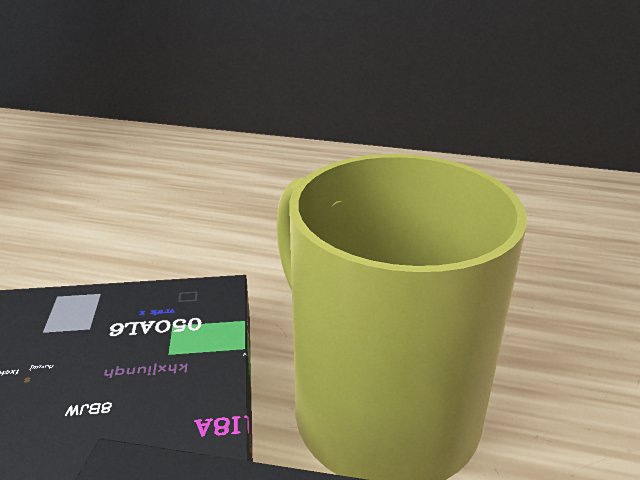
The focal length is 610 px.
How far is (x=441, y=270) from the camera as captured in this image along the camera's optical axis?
0.572ft

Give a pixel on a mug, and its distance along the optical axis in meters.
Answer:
(393, 325), 0.185 meters

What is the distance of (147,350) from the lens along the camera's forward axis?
0.251m

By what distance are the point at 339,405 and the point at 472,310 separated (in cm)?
6.0

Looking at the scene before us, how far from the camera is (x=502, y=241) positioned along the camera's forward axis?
0.218 meters

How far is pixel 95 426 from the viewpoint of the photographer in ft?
0.717

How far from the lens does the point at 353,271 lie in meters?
0.180

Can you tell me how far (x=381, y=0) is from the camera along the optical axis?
0.429 meters

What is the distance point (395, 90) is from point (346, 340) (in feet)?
1.002

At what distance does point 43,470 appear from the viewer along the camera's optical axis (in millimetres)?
203

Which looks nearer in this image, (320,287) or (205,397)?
(320,287)

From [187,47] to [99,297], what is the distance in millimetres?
269

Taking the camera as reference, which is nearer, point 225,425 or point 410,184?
point 225,425

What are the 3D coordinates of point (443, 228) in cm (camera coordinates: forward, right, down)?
(24.7, 5.0, -0.5)

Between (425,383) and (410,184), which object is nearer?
(425,383)

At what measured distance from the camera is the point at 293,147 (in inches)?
19.12

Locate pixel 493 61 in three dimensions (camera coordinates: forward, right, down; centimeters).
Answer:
(43.2, 12.2, -12.6)

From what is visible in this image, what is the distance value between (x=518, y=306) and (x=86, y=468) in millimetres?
235
